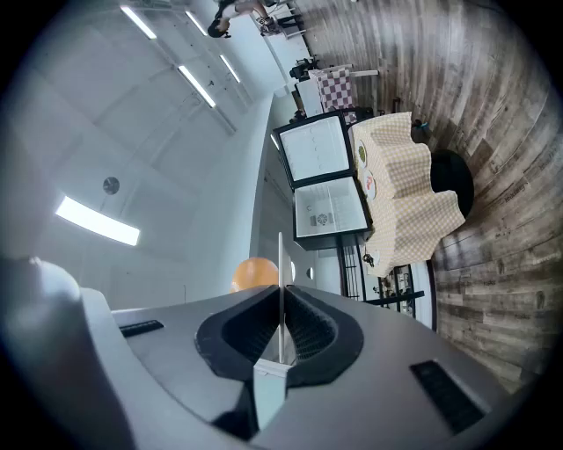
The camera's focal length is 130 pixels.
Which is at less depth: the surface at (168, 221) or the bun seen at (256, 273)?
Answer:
The bun seen at (256, 273) is closest.
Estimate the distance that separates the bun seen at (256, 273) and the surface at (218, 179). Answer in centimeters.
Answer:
Around 313 centimetres.
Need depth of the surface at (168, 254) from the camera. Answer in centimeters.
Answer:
The depth is 179 centimetres.
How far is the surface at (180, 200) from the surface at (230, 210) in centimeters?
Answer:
Close to 104 centimetres.
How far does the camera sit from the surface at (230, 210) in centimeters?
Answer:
It's about 223 centimetres away.
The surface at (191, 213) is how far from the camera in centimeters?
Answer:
235 centimetres or so.
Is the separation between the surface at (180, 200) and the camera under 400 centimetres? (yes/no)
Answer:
Yes
